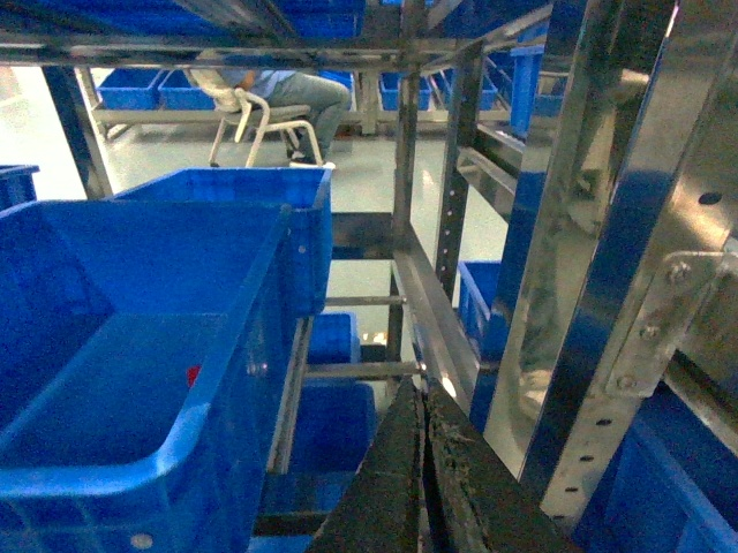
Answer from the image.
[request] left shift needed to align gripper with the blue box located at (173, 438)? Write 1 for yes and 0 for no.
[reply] 1
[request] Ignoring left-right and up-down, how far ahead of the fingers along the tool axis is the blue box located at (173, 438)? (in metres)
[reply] 0.079
